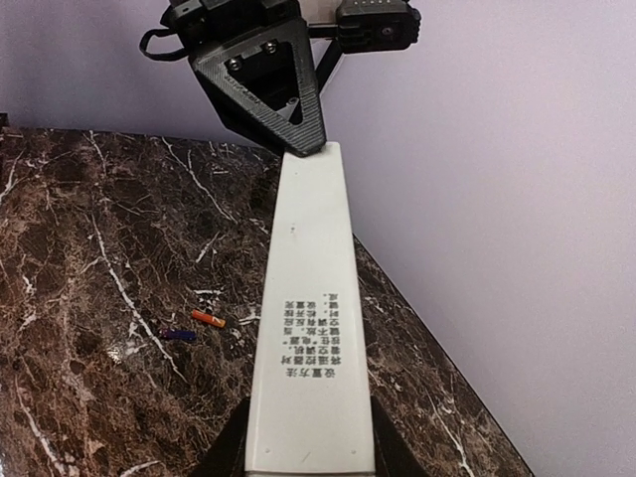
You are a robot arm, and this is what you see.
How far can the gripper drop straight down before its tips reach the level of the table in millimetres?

262 millimetres

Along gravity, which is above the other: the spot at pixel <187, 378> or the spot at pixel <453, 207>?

the spot at pixel <453, 207>

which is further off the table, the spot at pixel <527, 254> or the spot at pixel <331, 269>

the spot at pixel <331, 269>

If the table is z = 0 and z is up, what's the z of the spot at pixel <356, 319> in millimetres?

289 millimetres

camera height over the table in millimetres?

348 millimetres

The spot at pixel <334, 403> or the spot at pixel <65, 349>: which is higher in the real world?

the spot at pixel <334, 403>

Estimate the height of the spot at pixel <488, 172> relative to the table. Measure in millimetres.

289 millimetres

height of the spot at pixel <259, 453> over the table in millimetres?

274 millimetres

